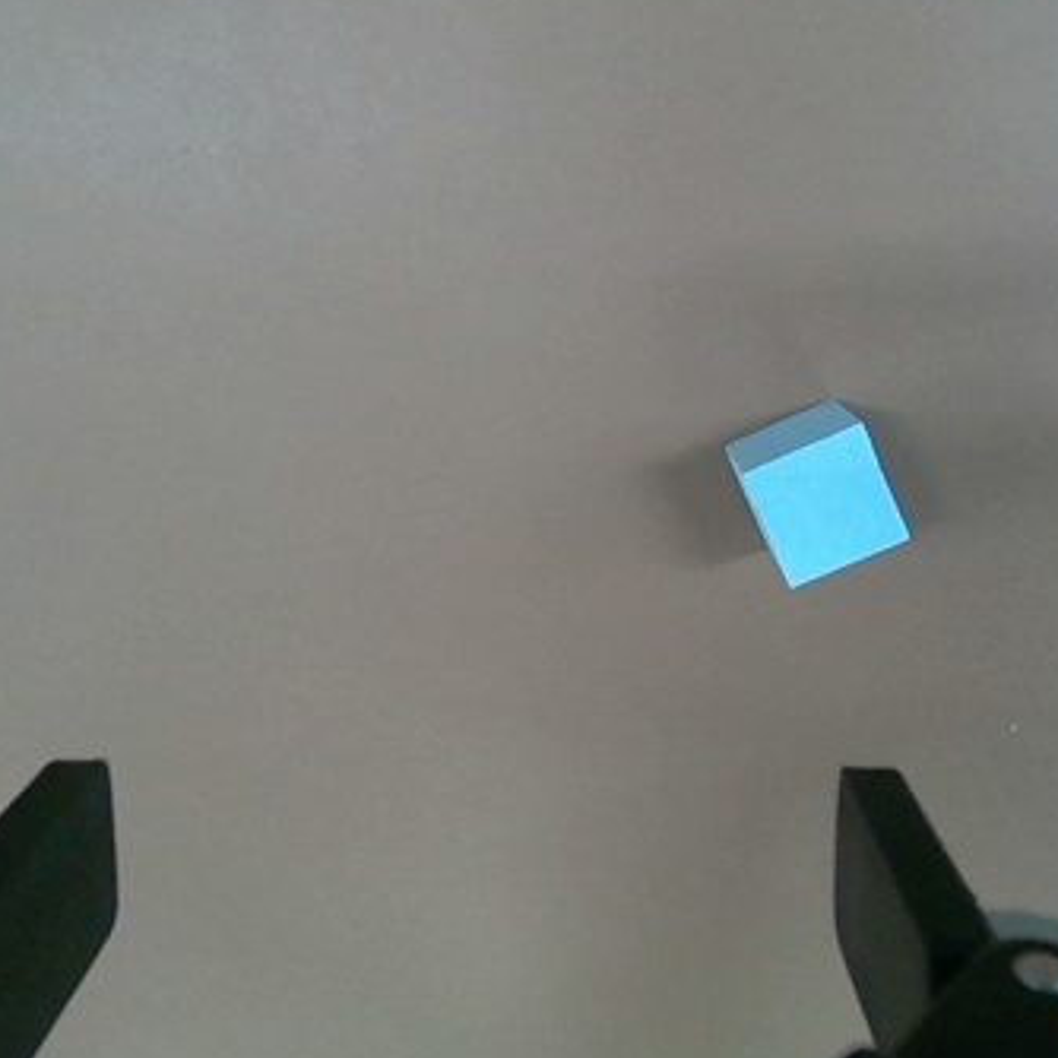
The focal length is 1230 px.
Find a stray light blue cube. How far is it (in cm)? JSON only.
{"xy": [812, 473], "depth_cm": 55.7}
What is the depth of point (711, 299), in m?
0.607
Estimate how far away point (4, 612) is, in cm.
64.1
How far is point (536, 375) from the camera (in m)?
0.615
